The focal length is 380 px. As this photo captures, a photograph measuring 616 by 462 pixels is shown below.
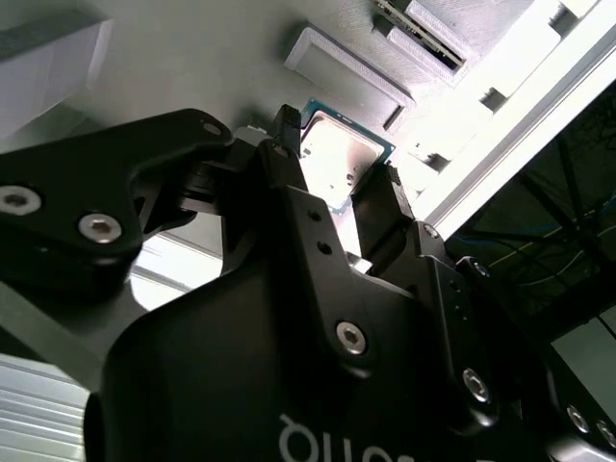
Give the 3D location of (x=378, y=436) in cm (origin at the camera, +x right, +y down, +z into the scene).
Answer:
(1.2, 3.4, 6.3)

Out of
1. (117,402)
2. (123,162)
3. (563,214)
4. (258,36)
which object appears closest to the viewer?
(117,402)

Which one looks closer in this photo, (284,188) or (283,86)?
(284,188)

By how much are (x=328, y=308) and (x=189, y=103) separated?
14.1 centimetres

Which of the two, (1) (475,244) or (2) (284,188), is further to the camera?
(1) (475,244)

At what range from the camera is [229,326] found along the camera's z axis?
0.220 feet

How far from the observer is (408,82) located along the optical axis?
17.2 cm

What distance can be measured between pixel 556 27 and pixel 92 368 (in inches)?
8.26

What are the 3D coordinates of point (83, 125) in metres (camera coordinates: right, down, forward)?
(-0.107, -0.050, 0.181)

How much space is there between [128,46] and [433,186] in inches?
6.50

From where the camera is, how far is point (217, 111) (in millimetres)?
178

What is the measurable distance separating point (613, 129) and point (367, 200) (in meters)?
1.286

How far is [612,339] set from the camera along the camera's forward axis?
3.340ft

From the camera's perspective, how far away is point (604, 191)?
47.22 inches

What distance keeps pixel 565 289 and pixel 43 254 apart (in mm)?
1764

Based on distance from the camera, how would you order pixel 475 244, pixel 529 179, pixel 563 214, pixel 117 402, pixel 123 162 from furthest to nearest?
1. pixel 475 244
2. pixel 529 179
3. pixel 563 214
4. pixel 123 162
5. pixel 117 402

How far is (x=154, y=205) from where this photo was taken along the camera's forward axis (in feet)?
0.333

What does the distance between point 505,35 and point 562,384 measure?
0.464 ft

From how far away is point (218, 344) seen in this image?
2.50 inches

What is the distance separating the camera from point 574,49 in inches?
6.70

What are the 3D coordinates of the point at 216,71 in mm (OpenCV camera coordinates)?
(-40, -70, 167)

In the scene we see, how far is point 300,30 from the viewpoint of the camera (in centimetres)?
15.8

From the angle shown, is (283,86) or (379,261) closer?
(379,261)
